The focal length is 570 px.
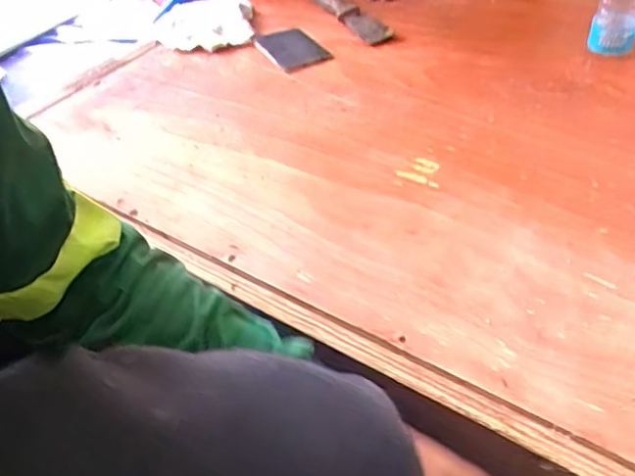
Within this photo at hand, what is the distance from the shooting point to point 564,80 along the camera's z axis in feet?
2.224

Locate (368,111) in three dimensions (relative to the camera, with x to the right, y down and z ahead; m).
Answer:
(0.062, -0.153, 0.685)

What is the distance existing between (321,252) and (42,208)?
249 mm

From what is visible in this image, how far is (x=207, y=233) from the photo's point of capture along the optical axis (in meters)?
0.546

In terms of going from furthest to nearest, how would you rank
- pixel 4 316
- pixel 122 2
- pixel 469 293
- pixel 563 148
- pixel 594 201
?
1. pixel 122 2
2. pixel 563 148
3. pixel 594 201
4. pixel 469 293
5. pixel 4 316

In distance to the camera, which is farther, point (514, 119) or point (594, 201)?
point (514, 119)

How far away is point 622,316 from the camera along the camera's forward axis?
1.448 feet

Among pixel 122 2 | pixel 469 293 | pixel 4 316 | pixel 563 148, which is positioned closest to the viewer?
pixel 4 316

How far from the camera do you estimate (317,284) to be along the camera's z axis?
1.611ft

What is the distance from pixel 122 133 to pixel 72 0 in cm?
124.0

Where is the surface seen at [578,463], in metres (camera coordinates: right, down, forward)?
(0.168, 0.145, 0.364)

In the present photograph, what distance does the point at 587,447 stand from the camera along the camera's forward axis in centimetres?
37.4

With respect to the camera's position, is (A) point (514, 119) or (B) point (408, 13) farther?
(B) point (408, 13)

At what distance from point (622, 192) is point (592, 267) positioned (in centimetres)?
11.2

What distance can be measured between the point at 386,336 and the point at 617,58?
0.522 metres

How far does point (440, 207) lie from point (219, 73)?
0.389 m

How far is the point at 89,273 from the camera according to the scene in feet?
1.332

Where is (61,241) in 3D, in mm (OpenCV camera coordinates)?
(-162, 2, 359)

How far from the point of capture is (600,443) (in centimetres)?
37.5

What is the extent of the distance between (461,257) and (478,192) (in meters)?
0.090

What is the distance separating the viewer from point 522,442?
380 mm

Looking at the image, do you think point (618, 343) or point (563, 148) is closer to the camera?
point (618, 343)

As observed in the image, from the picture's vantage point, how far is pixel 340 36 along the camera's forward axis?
82.6 cm
